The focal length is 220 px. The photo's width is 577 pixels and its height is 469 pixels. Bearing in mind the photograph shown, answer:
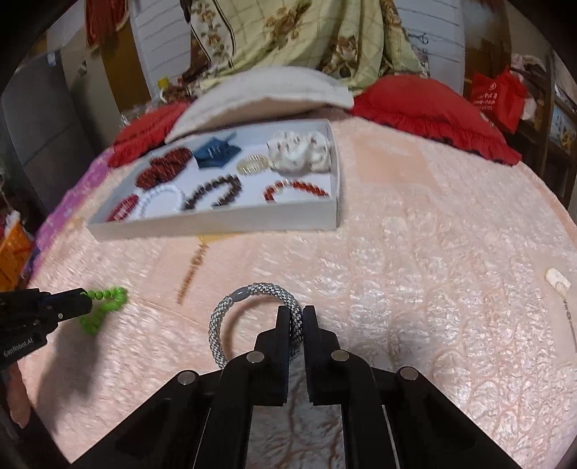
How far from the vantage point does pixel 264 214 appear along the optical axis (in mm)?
175

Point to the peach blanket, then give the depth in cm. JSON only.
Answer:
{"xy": [415, 253], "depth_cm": 15.6}

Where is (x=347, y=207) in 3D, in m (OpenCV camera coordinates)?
(0.053, -0.044, 0.198)

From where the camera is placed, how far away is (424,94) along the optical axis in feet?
0.962

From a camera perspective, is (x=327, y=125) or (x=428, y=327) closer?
(x=428, y=327)

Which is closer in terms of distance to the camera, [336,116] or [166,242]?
[166,242]

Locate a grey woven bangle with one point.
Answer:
(252, 292)

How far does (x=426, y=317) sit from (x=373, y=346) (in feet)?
0.138

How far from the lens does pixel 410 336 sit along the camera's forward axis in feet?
0.387

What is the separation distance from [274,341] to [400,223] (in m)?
0.151

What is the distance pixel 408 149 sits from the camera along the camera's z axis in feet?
0.876

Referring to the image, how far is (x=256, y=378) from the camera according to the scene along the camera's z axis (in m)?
0.070

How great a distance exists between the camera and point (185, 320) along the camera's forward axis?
146 millimetres

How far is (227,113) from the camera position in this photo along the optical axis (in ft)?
1.217

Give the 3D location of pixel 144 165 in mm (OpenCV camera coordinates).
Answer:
(-274, -170, 326)

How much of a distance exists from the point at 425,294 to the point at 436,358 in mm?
46

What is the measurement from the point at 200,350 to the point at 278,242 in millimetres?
103

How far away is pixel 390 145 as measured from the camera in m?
0.274

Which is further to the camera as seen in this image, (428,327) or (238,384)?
(428,327)
